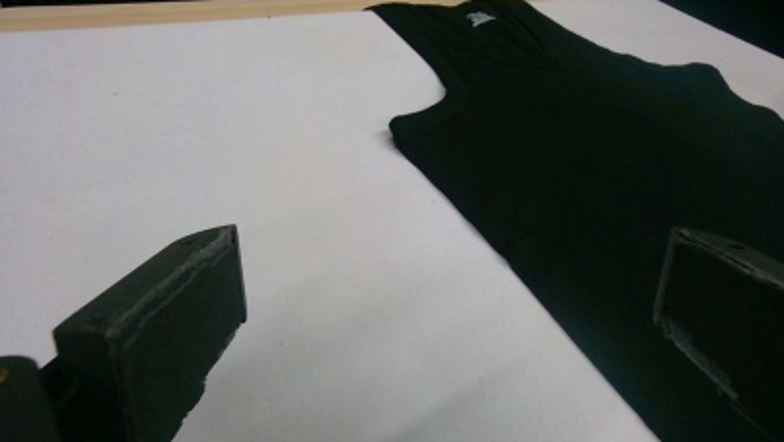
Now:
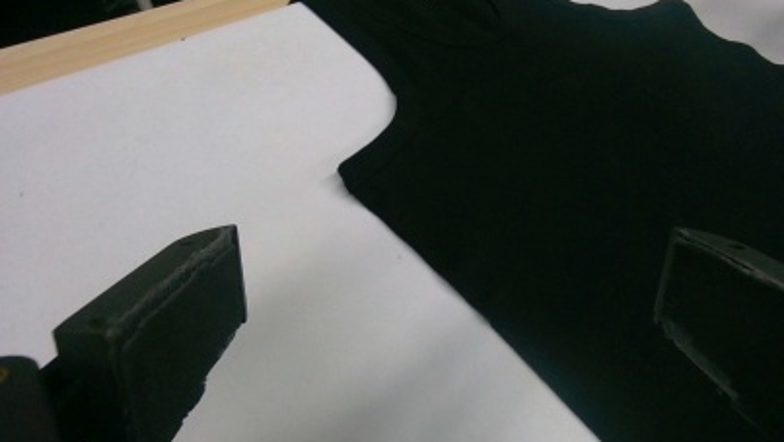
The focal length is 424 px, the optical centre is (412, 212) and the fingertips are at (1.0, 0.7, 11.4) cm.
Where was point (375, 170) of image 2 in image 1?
[421, 133]
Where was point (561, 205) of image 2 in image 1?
[585, 190]
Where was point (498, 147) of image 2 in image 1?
[533, 138]
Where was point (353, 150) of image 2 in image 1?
[403, 113]
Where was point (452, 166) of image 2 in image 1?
[490, 144]
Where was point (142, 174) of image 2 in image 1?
[217, 101]
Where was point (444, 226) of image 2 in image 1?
[477, 186]
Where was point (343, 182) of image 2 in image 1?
[392, 136]
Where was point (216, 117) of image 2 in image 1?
[287, 74]
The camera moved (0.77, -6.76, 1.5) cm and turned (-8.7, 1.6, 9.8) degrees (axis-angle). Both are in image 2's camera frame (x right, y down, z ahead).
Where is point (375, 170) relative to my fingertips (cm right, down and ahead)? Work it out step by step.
Match in image 1: (421, 133)
Lens distortion: small
With the camera's turn undone = (421, 133) rotated by (8.7, -1.6, -9.8) degrees = (390, 65)
Shift in y = 65 − 170 = -105 px
Pixels from centre = 65 − 212 = -147 px
Depth = (focal length × move down − pixels from centre × move ahead) / shift = (424 × (-6.76) − (-147) × 1.5) / (-105) = (-2866.24 − (-220.5)) / (-105) = -2645.74 / (-105) = 25.2 cm
Right of the camera = (x − centre x) × depth / focal length = (375 − 412) × 25.2 / 424 = -2.2 cm
Down from the camera = (y − centre y) × depth / focal length = (170 − 212) × 25.2 / 424 = -2.5 cm
From the fingertips = (right, down, depth) − fingertips = (-2.2, -2.5, 25.2) − (1.0, 0.7, 11.4) = (-3.2, -3.2, 13.8) cm
Between the fingers? no
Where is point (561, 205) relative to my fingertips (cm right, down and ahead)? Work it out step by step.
Match in image 1: (585, 190)
Lens distortion: small
With the camera's turn undone = (585, 190) rotated by (8.7, -1.6, -9.8) degrees = (564, 96)
Shift in y = 96 − 205 = -109 px
Pixels from centre = 96 − 212 = -116 px
Depth = (focal length × move down − pixels from centre × move ahead) / shift = (424 × (-6.76) − (-116) × 1.5) / (-109) = (-2866.24 − (-174)) / (-109) = -2692.24 / (-109) = 24.7 cm
Right of the camera = (x − centre x) × depth / focal length = (561 − 412) × 24.7 / 424 = 8.7 cm
Down from the camera = (y − centre y) × depth / focal length = (205 − 212) × 24.7 / 424 = -0.4 cm
From the fingertips = (right, down, depth) − fingertips = (8.7, -0.4, 24.7) − (1.0, 0.7, 11.4) = (7.7, -1.1, 13.3) cm
Between the fingers? no
